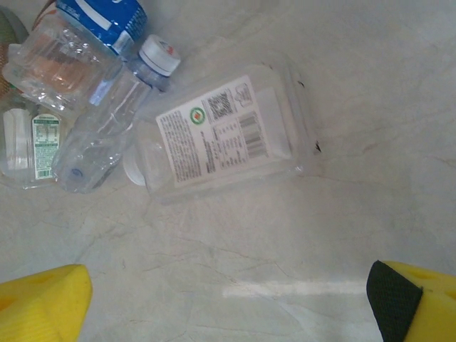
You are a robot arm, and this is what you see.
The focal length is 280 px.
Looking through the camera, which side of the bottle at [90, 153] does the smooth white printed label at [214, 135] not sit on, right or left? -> left
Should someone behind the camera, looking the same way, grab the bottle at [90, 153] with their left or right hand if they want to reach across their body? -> right
